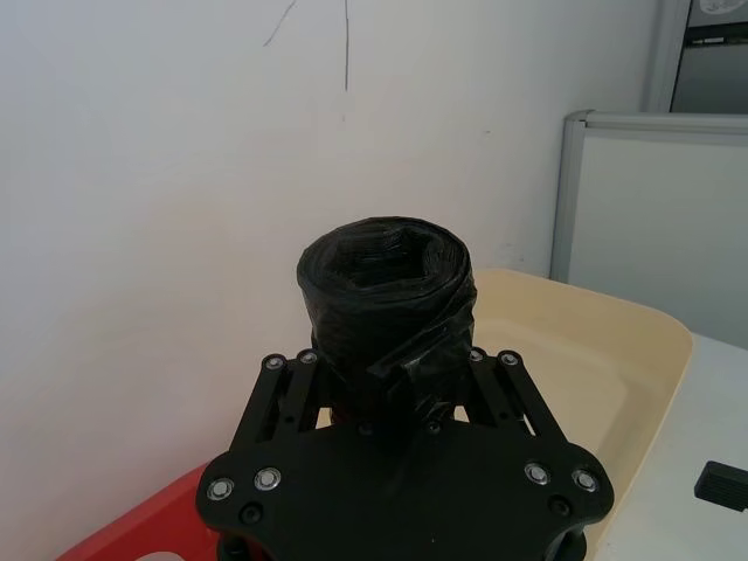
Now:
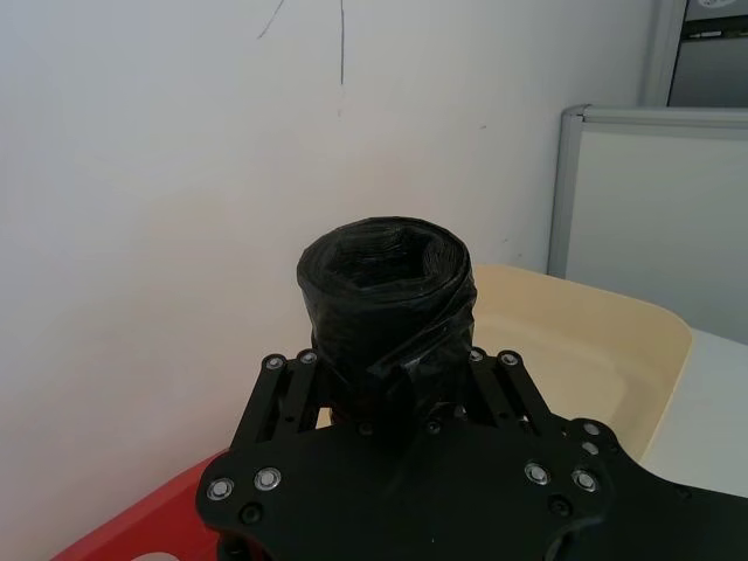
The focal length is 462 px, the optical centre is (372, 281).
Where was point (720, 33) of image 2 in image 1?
[722, 39]
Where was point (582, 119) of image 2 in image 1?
[585, 125]
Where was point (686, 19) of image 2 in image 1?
[689, 25]
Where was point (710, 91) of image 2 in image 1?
[712, 97]
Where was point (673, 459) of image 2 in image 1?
[674, 464]
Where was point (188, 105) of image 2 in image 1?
[194, 109]
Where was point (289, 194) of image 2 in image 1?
[292, 197]
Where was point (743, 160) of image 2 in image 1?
[746, 166]
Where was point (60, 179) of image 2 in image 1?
[68, 181]
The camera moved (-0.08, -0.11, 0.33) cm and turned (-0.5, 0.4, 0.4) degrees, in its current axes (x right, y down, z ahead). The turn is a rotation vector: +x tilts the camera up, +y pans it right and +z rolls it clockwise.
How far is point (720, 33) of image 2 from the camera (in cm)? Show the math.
Match in image 1: (722, 39)
Lens distortion: small
Without the rotation = (722, 39) rotated by (0.5, -0.4, -0.4) degrees = (717, 33)
Parallax in x = 717 − 720 = -3 px, too small to triangulate
Estimated depth ≈ 90.9 cm
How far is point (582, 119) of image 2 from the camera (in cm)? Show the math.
Match in image 1: (585, 125)
Lens distortion: small
Without the rotation = (585, 125) rotated by (0.5, -0.4, -0.4) degrees = (581, 120)
Parallax in x = 581 − 582 = -1 px, too small to triangulate
Estimated depth ≈ 74.9 cm
